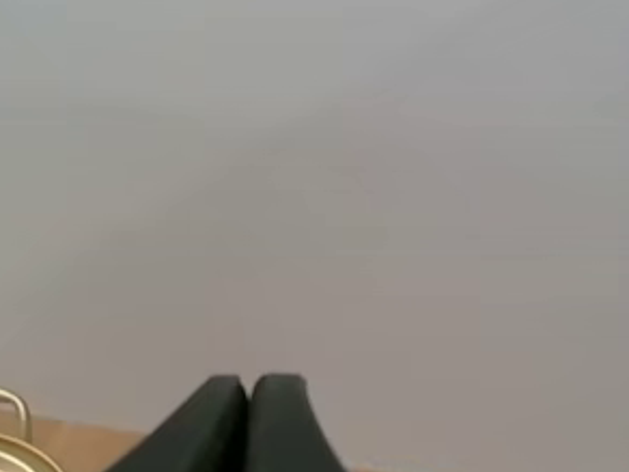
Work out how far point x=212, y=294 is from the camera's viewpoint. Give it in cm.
Roughly 56.4 centimetres

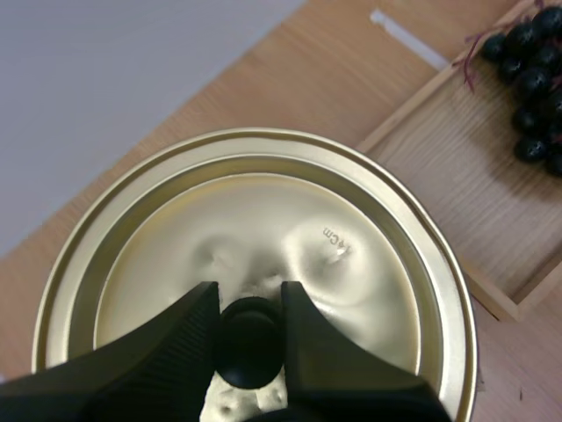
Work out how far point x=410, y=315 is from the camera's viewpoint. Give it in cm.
Roughly 14.0 centimetres

